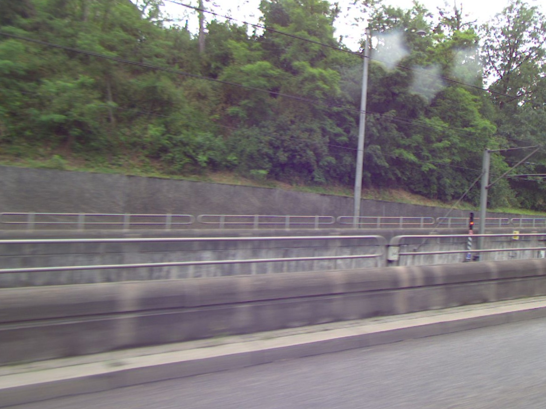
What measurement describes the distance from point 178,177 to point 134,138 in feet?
11.6

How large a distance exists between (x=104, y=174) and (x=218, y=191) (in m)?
5.16

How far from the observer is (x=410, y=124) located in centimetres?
3537

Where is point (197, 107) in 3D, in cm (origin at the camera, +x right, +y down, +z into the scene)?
(-419, -527, 2661)

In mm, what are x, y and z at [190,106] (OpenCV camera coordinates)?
(-4405, -5129, 25758)

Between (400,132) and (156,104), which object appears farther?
(400,132)

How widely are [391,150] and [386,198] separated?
125 inches

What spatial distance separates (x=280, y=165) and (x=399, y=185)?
9346 millimetres

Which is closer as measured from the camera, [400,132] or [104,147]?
[104,147]

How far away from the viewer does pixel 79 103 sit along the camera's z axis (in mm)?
22530

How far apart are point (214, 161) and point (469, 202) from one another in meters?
20.4

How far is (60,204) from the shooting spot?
20.2 metres

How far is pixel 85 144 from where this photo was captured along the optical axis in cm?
2274

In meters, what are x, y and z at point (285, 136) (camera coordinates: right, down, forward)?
(0.77, -3.71, 26.27)

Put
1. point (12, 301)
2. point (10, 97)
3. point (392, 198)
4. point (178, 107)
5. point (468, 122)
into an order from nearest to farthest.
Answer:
point (12, 301), point (10, 97), point (178, 107), point (392, 198), point (468, 122)

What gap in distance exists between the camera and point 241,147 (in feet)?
83.4

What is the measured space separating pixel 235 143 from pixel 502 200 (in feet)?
80.7

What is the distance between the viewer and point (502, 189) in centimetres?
3506

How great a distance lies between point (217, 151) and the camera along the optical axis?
25.0 meters

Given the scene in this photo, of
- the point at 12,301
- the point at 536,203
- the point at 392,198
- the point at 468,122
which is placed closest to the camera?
the point at 12,301

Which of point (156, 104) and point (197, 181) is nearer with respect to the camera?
point (197, 181)

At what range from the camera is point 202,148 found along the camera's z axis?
80.2ft

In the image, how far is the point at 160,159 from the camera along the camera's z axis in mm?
24154
